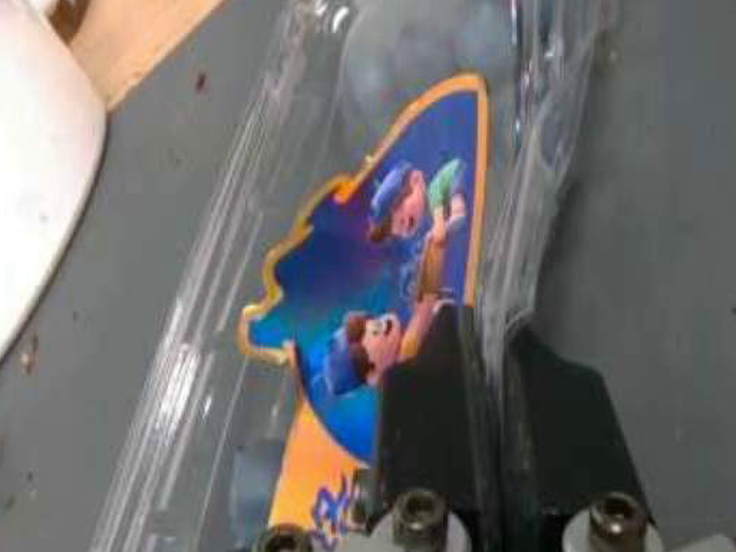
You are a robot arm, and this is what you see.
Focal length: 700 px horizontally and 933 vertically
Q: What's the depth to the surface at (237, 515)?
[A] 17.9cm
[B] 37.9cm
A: [A] 17.9cm
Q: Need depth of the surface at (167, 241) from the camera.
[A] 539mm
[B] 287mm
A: [B] 287mm
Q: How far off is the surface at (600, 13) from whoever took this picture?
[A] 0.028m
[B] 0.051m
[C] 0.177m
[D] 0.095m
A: [C] 0.177m
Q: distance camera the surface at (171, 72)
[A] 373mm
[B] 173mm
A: [A] 373mm
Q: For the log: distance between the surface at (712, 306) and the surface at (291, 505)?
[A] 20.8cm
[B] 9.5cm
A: [B] 9.5cm
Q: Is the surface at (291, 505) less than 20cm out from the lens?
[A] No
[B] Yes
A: [B] Yes
